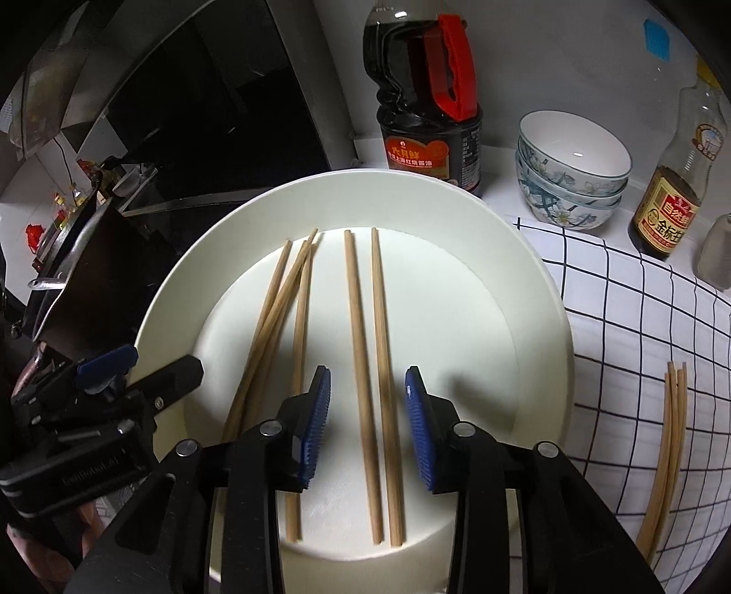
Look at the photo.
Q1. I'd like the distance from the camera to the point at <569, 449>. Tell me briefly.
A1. Maybe 142 millimeters.

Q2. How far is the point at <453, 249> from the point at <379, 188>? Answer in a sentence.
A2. It comes to 75 millimeters.

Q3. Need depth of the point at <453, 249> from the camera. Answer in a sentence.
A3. The camera is 205 millimeters from the point at <453, 249>.

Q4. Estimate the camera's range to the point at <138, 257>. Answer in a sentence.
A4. It's about 227 millimeters away.

